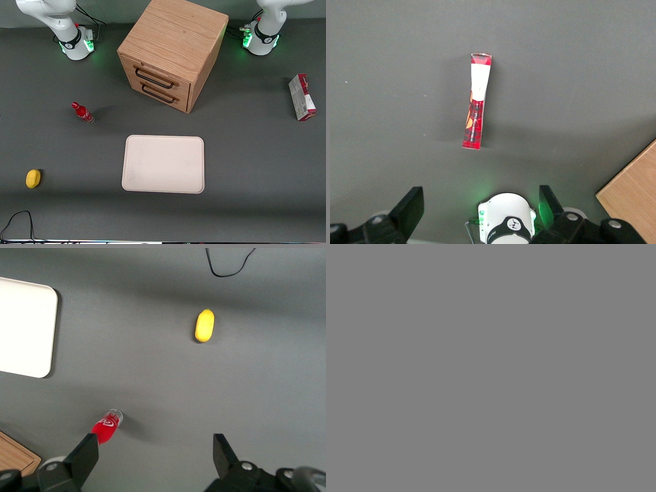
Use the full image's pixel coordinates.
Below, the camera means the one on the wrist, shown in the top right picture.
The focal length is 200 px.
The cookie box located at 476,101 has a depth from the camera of 41.3 cm.
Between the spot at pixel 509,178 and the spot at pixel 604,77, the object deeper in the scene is the spot at pixel 509,178.
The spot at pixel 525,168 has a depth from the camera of 58.8 cm.
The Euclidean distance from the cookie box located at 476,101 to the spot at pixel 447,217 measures 44.6 cm.
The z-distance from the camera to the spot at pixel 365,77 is 49.9 cm.
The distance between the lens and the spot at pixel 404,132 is 55.0 cm.
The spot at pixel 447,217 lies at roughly 65.3 cm from the camera.
